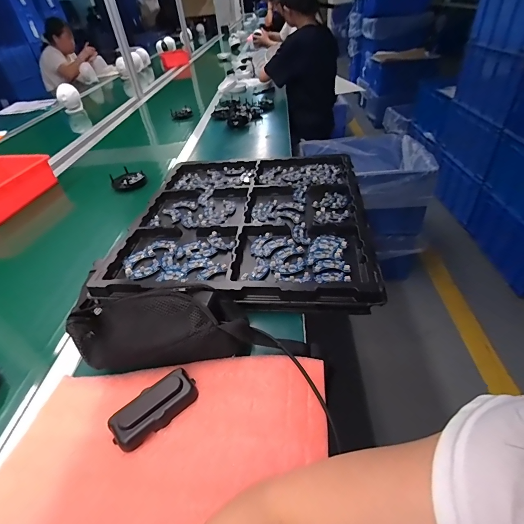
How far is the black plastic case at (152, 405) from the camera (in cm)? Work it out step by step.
Endpoints: (113, 442), (193, 379)
Actual size: about 12.8 cm
Apparent size = sqrt((193 - 113)^2 + (442 - 379)^2) = 102 px
Focal length: about 320 px
Distance from the camera = focal length * actual size / apparent size = 320 * 12.8 / 102 = 40.2 cm
